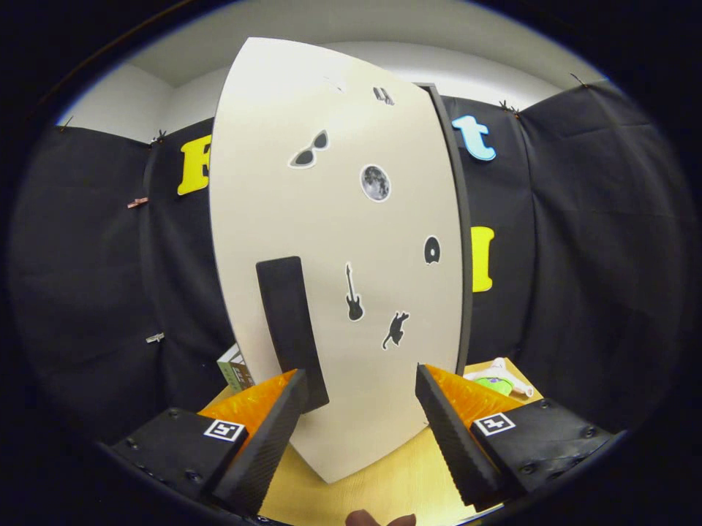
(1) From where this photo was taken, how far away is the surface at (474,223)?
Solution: approx. 39.8in
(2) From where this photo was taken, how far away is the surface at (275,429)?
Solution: approx. 3.1in
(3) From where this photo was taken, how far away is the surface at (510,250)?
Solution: approx. 40.4in
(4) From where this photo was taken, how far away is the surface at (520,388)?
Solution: approx. 20.8in
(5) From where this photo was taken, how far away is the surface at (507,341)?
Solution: approx. 44.1in
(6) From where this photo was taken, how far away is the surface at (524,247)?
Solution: approx. 40.3in
